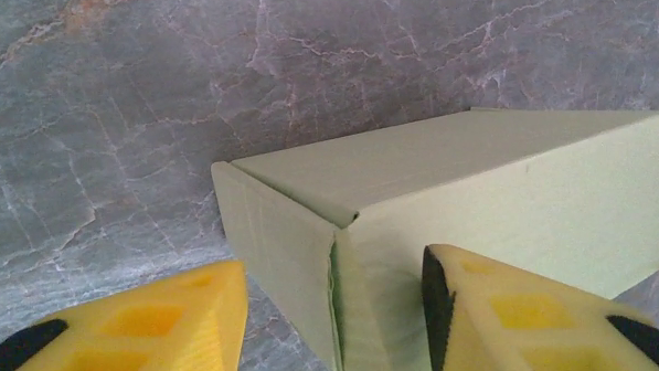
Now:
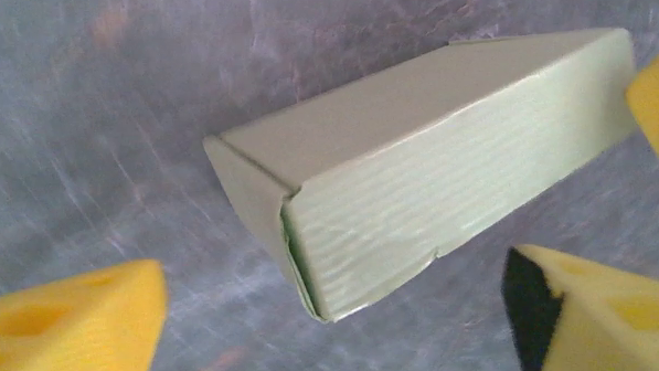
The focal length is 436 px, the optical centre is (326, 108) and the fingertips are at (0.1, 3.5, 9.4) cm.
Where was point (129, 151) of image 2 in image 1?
[89, 161]
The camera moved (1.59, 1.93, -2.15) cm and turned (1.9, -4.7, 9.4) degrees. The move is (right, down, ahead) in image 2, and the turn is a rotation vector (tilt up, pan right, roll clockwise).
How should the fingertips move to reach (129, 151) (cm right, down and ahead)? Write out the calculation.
Same point in image 1: (89, 161)
Lens distortion: small
Without the rotation = (89, 161) rotated by (-1.9, 4.7, -9.4) degrees = (144, 207)
Parallax in y = 207 - 151 = 56 px
Pixels from centre = 207 - 108 = 99 px
Depth = (focal length * move down - pixels from centre * move ahead) / parallax = (436 * 1.93 - 99 * (-2.15)) / 56 = (841.48 - (-212.85)) / 56 = 1054.33 / 56 = 18.8 cm
Right of the camera = (x - centre x) * depth / focal length = (129 - 326) * 18.8 / 436 = -8.5 cm
Down from the camera = (y - centre y) * depth / focal length = (151 - 108) * 18.8 / 436 = 1.9 cm
Offset = (right, down, depth) - fingertips = (-8.5, 1.9, 18.8) - (0.1, 3.5, 9.4) = (-8.6, -1.6, 9.4) cm
Between the fingers? no
